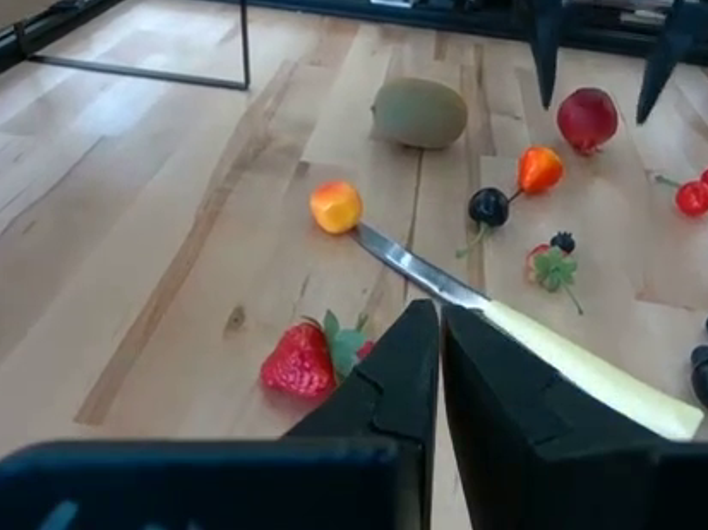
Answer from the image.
If the brown-green kiwi were exchanged with the strawberry near 300,362, would the brown-green kiwi have to travel leftward in the camera's view? -> yes
If something moved straight from the lens to each object at the same pace, which trip, to the strawberry near 300,362 or the brown-green kiwi, would be slower? -> the brown-green kiwi
If pixel rows were numbered from the bottom of the photo upward, which of the strawberry near 300,362 or the brown-green kiwi would sit on a lower-numbered row? -> the strawberry
Suppose a detector swapped the horizontal pixel positions of the brown-green kiwi and the strawberry near 300,362, with x growing rightward. Would the x-value it gives the brown-green kiwi be too large or too small? -> too small
Applying a synthetic depth-of-field filter focused right near the lens, which would lose more detail, the brown-green kiwi or the strawberry near 300,362? -> the brown-green kiwi
